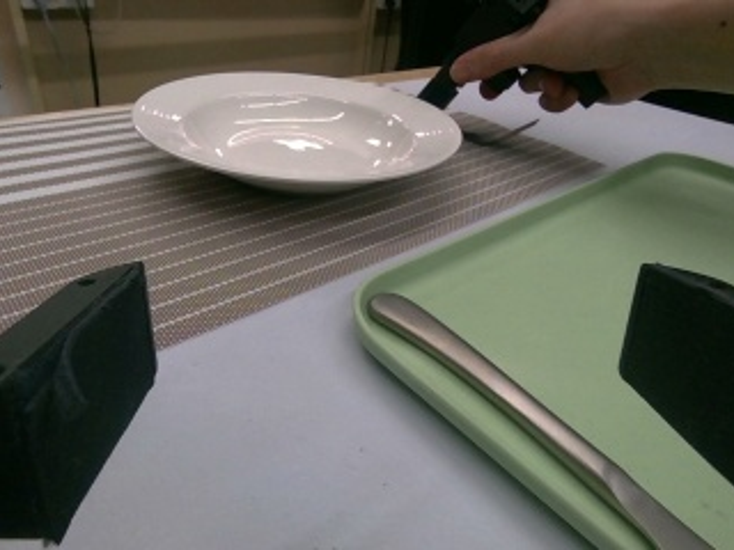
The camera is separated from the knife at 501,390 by 7.1 in.
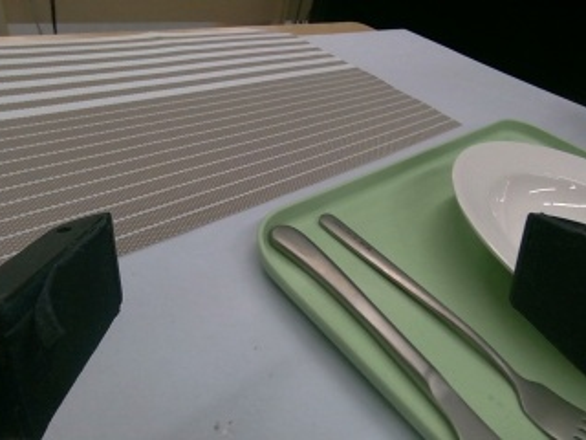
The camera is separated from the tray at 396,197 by 11.4 in.
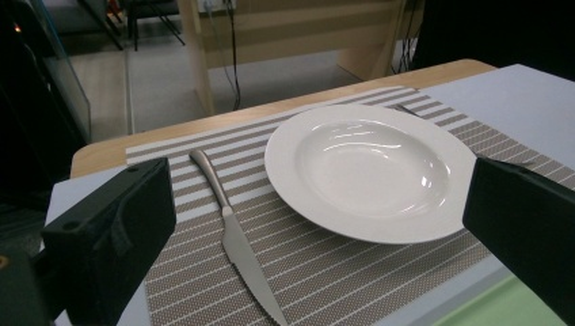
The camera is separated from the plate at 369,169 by 12.9 in.
